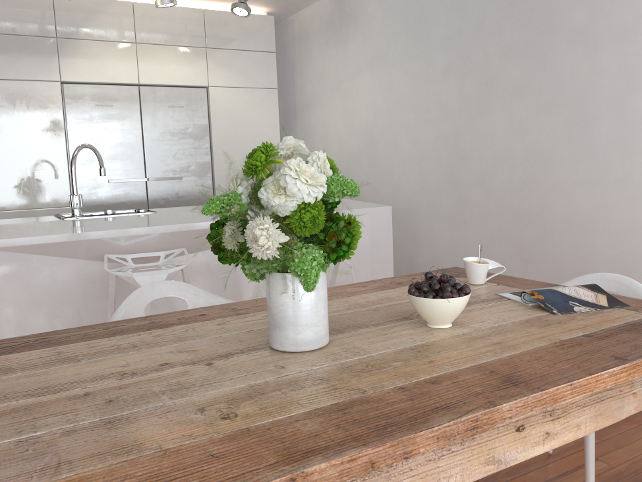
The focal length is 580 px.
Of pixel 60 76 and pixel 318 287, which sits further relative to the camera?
pixel 60 76

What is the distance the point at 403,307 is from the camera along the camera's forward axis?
1557 mm

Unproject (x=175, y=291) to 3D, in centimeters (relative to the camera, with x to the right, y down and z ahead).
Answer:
(-55, 19, 223)

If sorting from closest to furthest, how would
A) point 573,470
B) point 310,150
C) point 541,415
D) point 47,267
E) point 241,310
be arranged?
point 541,415 → point 241,310 → point 573,470 → point 47,267 → point 310,150

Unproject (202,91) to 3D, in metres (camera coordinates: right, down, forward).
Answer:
(-0.98, -1.23, 4.80)

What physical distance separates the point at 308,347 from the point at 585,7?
246cm

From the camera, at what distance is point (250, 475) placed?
730 millimetres

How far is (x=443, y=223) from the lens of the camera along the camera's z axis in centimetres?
383

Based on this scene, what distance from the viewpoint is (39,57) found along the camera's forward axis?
4.17 meters

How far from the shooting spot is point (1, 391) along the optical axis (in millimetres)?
1057

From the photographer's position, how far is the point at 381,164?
4354 millimetres

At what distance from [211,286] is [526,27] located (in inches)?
85.0

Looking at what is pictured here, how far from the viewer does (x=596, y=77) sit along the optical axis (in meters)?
2.80

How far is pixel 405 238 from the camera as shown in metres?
4.19

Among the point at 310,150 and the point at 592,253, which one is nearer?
the point at 592,253

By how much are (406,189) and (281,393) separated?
3.27m

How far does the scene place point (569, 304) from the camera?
147 cm

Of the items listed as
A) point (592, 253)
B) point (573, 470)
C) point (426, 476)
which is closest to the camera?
point (426, 476)

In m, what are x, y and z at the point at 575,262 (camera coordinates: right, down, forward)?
(1.30, 0.11, 3.00)

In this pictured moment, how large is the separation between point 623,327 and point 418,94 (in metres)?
2.88

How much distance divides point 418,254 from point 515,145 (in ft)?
3.65

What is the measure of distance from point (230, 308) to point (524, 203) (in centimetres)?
216

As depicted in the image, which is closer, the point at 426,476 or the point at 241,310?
the point at 426,476
